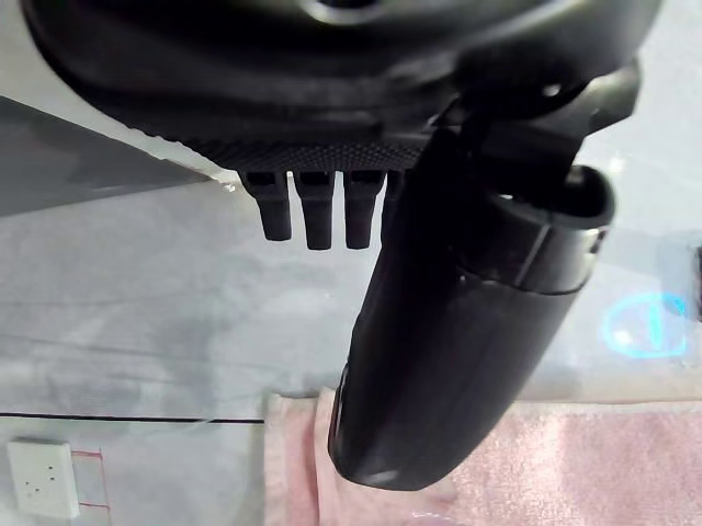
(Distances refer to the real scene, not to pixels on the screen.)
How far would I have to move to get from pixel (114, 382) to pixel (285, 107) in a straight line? ~17.6 inches
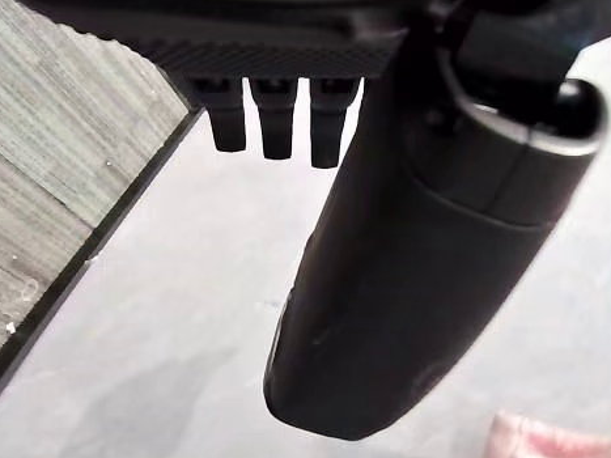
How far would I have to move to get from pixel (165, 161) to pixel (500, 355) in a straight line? ~32.4 inches
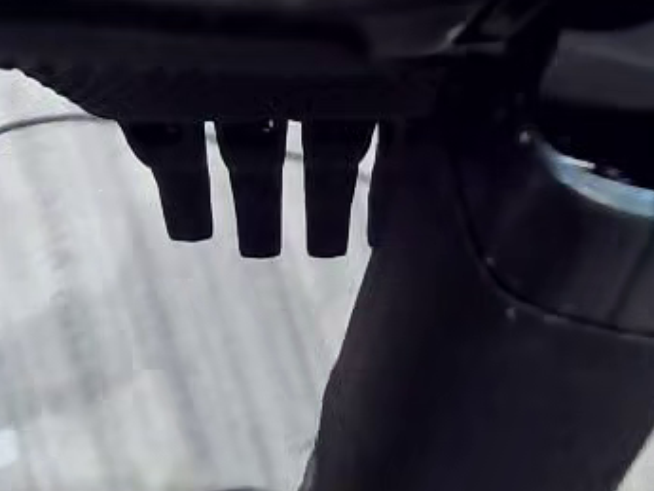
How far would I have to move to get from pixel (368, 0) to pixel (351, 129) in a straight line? ~2.3 inches
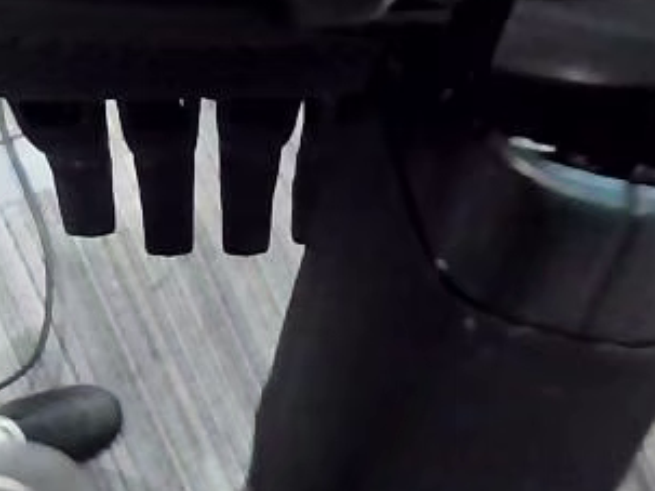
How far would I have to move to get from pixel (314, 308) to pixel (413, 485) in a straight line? ~0.8 inches
